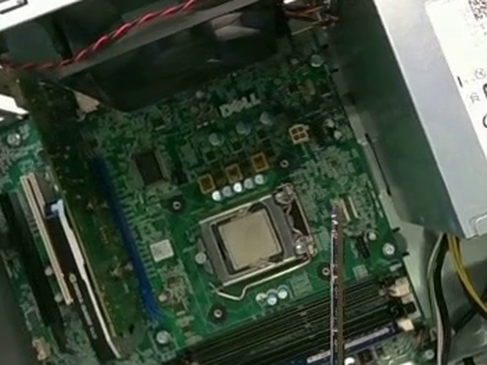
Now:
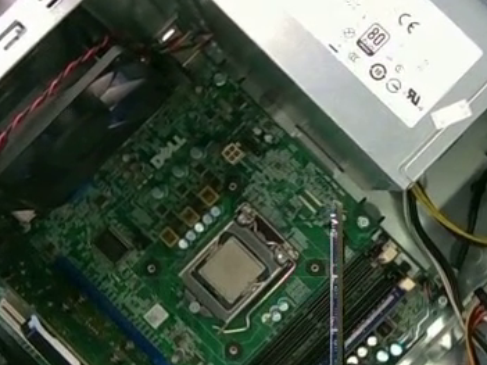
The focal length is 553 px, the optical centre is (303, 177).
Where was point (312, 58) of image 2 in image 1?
[436, 82]
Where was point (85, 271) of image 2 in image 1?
[115, 180]
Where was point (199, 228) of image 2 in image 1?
[237, 187]
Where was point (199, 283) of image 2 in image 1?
[214, 238]
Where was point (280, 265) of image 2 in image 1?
[296, 255]
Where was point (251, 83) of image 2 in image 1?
[341, 78]
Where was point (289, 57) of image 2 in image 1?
[415, 71]
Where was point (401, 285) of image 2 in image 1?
[400, 323]
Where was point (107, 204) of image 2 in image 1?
[162, 129]
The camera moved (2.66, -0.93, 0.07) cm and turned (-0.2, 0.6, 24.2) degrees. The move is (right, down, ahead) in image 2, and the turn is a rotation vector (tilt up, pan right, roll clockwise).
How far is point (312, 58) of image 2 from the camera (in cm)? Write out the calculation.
In image 1: (436, 82)
Lens distortion: small
Without the rotation = (436, 82) rotated by (0.2, -0.6, -24.2) degrees = (379, 35)
Shift in x = 379 - 312 = 67 px
Pixels from centre = 379 - 303 = 76 px
Depth = (focal length * move right - pixels from centre * move ahead) / shift = (553 * 2.66 - 76 * 0.07) / 67 = (1470.98 - 5.32) / 67 = 1465.66 / 67 = 21.9 cm
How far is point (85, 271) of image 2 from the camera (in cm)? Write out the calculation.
In image 1: (115, 180)
Lens distortion: small
Without the rotation = (115, 180) rotated by (0.2, -0.6, -24.2) degrees = (126, 256)
Shift in x = 126 - 85 = 41 px
Pixels from centre = 126 - 303 = -177 px
Depth = (focal length * move right - pixels from centre * move ahead) / shift = (553 * 2.66 - (-177) * 0.07) / 41 = (1470.98 - (-12.39)) / 41 = 1483.37 / 41 = 36.2 cm
